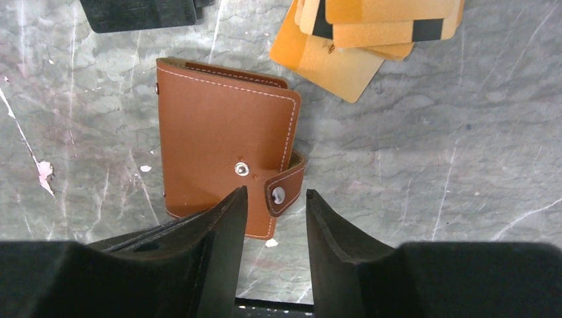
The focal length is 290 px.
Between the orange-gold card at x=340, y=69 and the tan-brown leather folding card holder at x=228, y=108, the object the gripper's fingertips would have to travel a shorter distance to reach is the tan-brown leather folding card holder.
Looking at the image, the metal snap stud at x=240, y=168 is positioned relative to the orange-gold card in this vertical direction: down.
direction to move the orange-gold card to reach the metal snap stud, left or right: left
